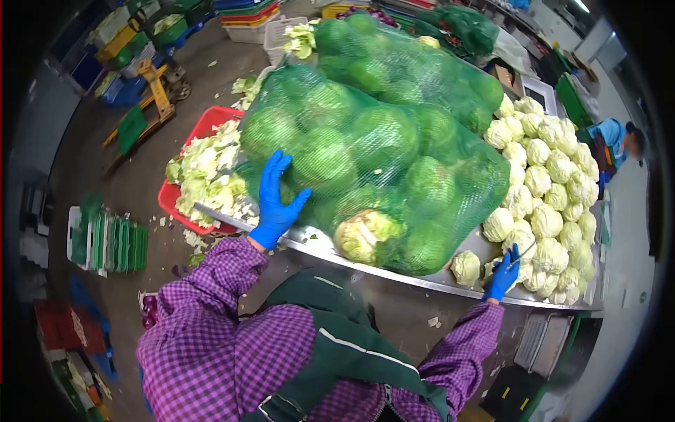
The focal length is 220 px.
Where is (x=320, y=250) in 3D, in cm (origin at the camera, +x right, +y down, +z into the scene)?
(-4.0, 11.9, 60.0)

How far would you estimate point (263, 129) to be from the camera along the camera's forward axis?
407 mm

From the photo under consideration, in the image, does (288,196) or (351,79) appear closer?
(288,196)

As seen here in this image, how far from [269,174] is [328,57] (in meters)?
0.520

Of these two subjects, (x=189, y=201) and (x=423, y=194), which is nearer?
(x=423, y=194)

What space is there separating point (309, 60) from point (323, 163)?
0.683 meters

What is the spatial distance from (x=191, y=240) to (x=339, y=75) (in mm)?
1442

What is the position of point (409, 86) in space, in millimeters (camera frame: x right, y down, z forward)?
(235, -383, 570)

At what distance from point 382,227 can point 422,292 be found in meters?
1.240

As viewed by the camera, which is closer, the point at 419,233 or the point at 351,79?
the point at 419,233

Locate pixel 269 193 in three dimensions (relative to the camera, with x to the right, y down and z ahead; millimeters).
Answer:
(-119, -28, 382)

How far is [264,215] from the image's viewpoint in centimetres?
39.0

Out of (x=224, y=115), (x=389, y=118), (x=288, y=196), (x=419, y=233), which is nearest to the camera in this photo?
(x=389, y=118)

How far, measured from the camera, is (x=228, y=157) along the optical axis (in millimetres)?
660

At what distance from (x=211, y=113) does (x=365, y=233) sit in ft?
3.339

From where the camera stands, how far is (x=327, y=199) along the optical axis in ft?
1.706

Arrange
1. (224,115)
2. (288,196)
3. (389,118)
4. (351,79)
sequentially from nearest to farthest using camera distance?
(389,118) → (288,196) → (351,79) → (224,115)

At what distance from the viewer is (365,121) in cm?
40.7

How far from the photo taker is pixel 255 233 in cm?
38.9

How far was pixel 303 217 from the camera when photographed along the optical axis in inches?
22.32

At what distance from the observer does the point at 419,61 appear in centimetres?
53.7

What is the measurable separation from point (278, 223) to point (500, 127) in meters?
0.845

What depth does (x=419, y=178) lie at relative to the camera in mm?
412
